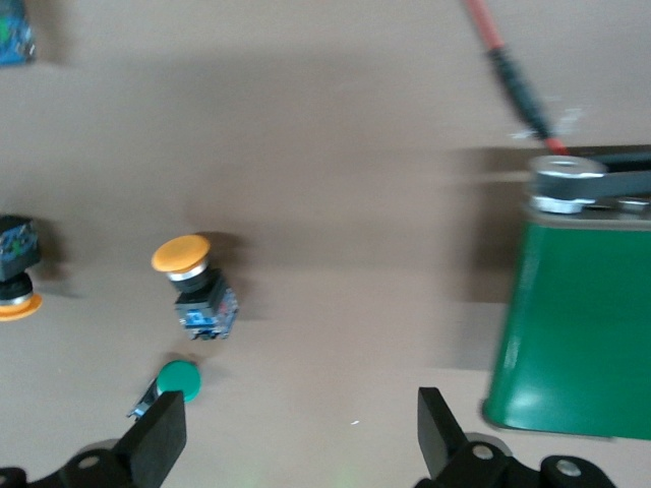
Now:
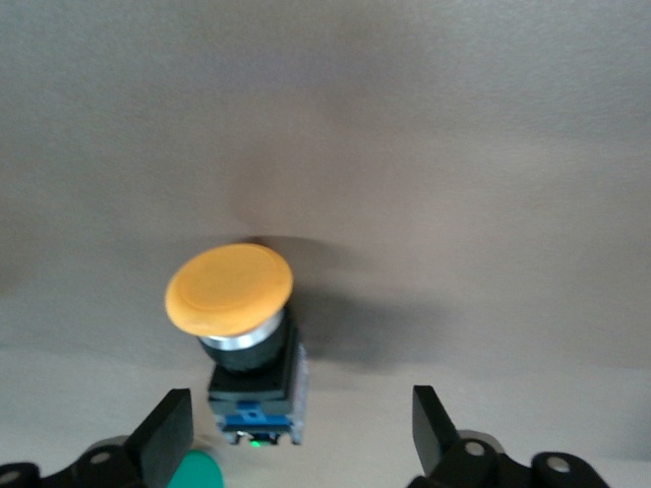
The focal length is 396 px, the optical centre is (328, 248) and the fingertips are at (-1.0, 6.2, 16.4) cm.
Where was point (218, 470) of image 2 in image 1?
[197, 373]
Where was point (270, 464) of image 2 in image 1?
[230, 373]
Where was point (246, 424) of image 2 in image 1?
[196, 324]
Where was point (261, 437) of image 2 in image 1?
[204, 332]
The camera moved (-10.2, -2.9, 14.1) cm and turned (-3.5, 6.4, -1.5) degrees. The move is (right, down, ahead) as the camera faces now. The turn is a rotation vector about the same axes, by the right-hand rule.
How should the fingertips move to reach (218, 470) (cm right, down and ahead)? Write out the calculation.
In image 1: (197, 373)
Lens distortion: small
Without the rotation = (197, 373) rotated by (3.5, -6.4, 1.5) degrees = (146, 348)
Parallax in y = 348 − 470 = -122 px
Pixels from centre = 348 − 248 = 100 px
Depth = (focal length × move down − pixels from centre × move ahead) ÷ parallax = (396 × (-2.9) − 100 × 14.1) ÷ (-122) = (-1148.4 − 1410) ÷ (-122) = -2558.4 ÷ (-122) = 21.0 cm
Right of the camera = (x − centre x) × depth ÷ focal length = (218 − 328) × 21.0 ÷ 396 = -5.8 cm
Down from the camera = (y − centre y) × depth ÷ focal length = (470 − 248) × 21.0 ÷ 396 = 11.8 cm
Offset = (right, down, depth) − fingertips = (-5.8, 11.8, 21.0) − (-1.0, 6.2, 16.4) = (-4.8, 5.6, 4.6) cm
Between the fingers? no
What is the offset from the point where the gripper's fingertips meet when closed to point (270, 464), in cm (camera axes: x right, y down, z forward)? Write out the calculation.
In image 1: (230, 373)
Lens distortion: small
Without the rotation = (230, 373) rotated by (3.5, -6.4, 1.5) degrees = (181, 347)
Parallax in y = 347 − 464 = -117 px
Pixels from centre = 347 − 248 = 99 px
Depth = (focal length × move down − pixels from centre × move ahead) ÷ parallax = (396 × (-2.9) − 99 × 14.1) ÷ (-117) = (-1148.4 − 1395.9) ÷ (-117) = -2544.3 ÷ (-117) = 21.7 cm
Right of the camera ≈ -3.3 cm
Down from the camera ≈ 11.9 cm
Offset = (right, down, depth) − fingertips = (-3.3, 11.9, 21.7) − (-1.0, 6.2, 16.4) = (-2.3, 5.7, 5.3) cm
Between the fingers? no
